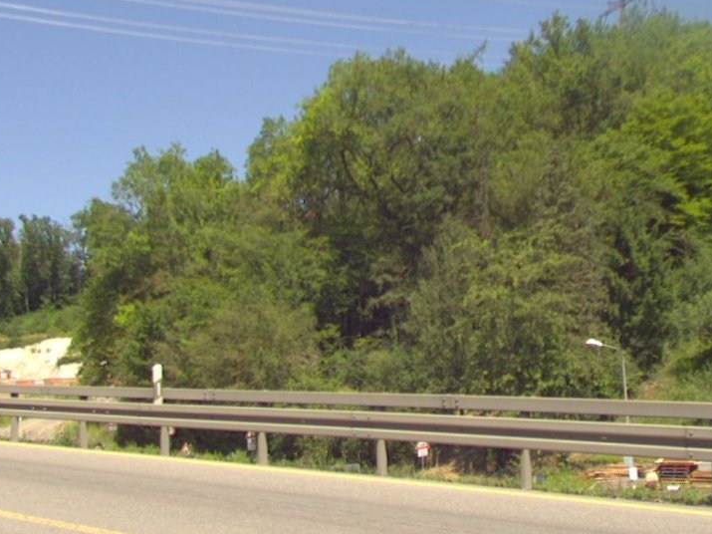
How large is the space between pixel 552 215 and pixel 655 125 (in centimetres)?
1566

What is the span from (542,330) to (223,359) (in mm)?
17884

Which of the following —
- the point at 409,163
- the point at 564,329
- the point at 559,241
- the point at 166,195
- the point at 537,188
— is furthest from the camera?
the point at 166,195

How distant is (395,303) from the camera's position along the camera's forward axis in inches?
2448

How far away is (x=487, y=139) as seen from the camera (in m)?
62.5

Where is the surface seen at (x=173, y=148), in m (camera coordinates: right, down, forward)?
(-14.65, -9.14, 79.85)

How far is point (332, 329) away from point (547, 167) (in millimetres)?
25400

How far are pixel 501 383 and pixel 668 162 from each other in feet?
67.2

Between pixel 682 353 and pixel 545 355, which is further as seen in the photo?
pixel 682 353

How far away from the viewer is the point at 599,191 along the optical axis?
56.6 metres

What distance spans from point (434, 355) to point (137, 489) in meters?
42.9

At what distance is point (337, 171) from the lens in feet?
255

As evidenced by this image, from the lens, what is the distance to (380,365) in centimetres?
5217

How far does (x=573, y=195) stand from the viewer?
176 feet

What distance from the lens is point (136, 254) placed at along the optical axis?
7489 cm

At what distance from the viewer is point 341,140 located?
224ft

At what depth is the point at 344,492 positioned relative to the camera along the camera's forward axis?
990 cm

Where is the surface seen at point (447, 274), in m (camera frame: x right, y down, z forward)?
(4.90, 0.43, 53.78)

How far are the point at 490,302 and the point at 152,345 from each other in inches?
1049

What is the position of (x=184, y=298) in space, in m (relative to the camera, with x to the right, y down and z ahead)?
(-11.73, 2.08, 67.37)

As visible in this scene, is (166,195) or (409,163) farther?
(166,195)

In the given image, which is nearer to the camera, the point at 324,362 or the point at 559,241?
the point at 559,241

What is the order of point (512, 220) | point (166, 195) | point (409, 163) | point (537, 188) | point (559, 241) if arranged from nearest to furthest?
point (559, 241) → point (537, 188) → point (512, 220) → point (409, 163) → point (166, 195)
